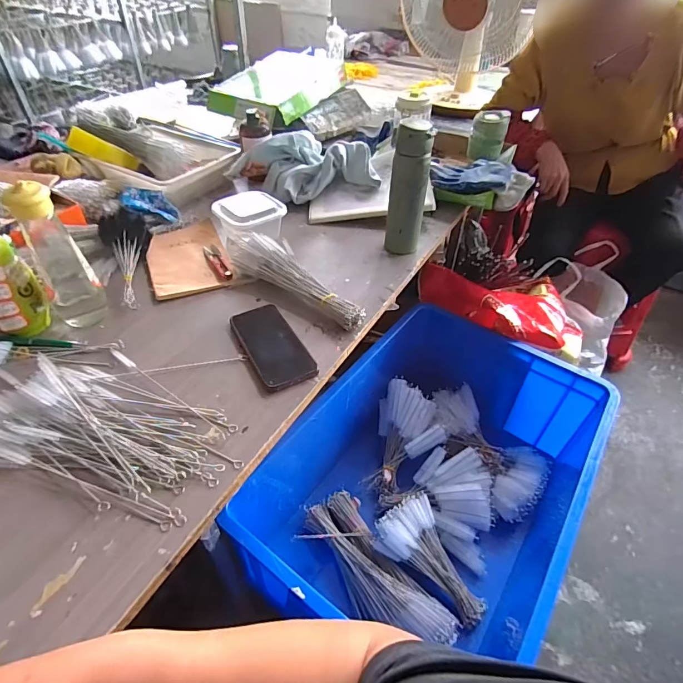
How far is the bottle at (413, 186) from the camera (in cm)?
76.0
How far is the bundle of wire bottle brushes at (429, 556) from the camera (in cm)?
72.1
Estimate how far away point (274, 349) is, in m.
0.600
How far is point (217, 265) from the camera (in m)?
0.764
